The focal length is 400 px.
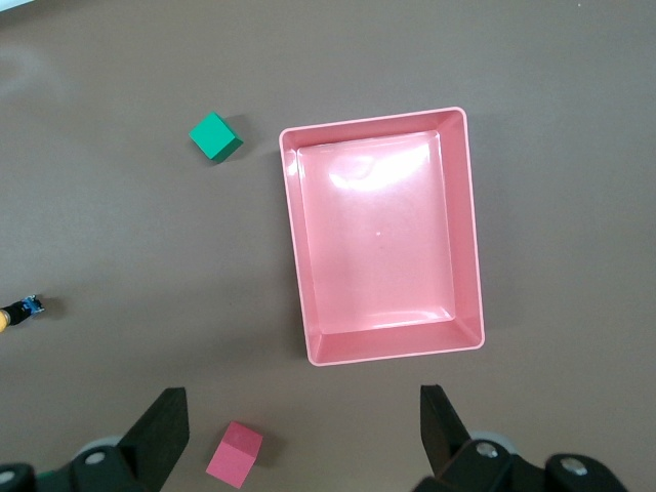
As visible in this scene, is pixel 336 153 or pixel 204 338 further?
pixel 204 338

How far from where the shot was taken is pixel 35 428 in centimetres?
68.1

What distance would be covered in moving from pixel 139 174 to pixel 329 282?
343 mm

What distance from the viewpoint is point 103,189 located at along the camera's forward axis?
62.5 cm

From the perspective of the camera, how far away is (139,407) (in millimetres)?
669

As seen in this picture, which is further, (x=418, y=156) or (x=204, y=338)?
(x=204, y=338)

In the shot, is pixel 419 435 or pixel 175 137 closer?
pixel 175 137

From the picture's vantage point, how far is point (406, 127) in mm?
558

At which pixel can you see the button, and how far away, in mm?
(31, 305), 638 mm

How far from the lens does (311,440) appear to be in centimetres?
66.6

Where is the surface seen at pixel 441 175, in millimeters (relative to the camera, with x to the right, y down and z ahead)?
(168, -109, 601)

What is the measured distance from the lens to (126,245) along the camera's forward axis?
0.635 metres

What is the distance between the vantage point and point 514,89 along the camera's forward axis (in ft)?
1.916

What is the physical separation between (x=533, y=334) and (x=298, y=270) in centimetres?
39.4

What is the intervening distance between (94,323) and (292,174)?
1.366 feet

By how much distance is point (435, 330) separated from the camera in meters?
0.606

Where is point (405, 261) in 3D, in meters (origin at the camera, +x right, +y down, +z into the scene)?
(0.117, 0.022, 0.621)

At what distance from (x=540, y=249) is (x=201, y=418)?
61.9 centimetres
